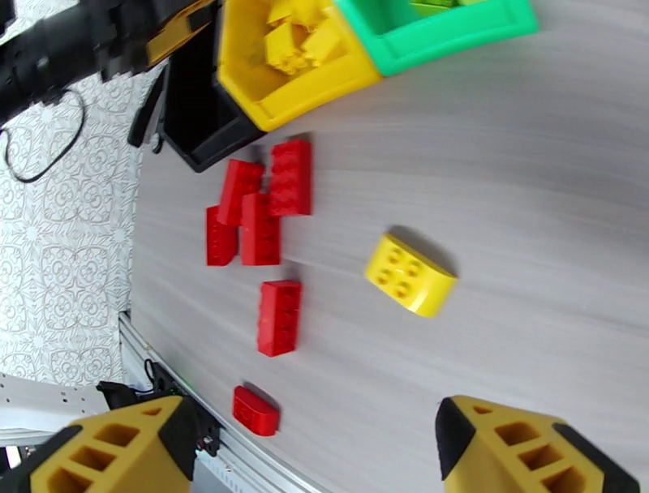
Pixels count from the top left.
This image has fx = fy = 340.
The front-to-back separation from the point at (406,389) back to the point at (319,405) is 5.4 centimetres.
The estimated depth of the point at (589,366) from the camera is 14.9 centimetres.
Comparing the point at (516,266) and the point at (124,424), the more distant object is the point at (516,266).
Relative to the camera, the point at (444,62) sits at a depth of 21.1 centimetres.
In camera coordinates, the point at (249,304) has a depth of 34.8 centimetres.
